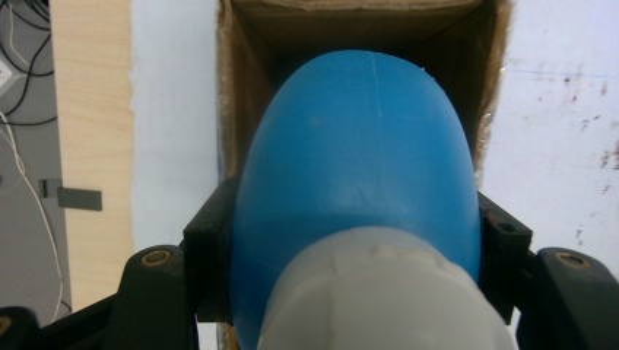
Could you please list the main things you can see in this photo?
Plastic bottle, cardboard box, gripper fingers, cables

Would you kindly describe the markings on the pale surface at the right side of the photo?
Small dark reddish-brown specks

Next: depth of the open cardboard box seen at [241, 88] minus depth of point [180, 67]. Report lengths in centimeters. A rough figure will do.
-15cm

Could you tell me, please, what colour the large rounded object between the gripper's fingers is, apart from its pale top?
Blue

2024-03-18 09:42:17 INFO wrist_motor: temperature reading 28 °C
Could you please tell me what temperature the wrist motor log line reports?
The log line reports a wrist motor temperature of 28 °C.

